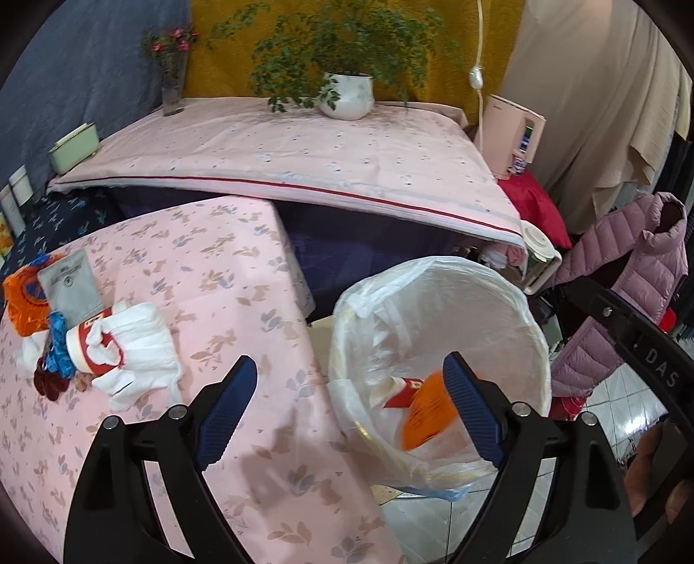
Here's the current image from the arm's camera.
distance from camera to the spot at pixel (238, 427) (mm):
187
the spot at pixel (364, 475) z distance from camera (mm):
182
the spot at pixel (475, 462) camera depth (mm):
169
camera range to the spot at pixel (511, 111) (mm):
516
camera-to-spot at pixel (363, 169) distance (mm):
428
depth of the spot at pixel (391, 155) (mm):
498
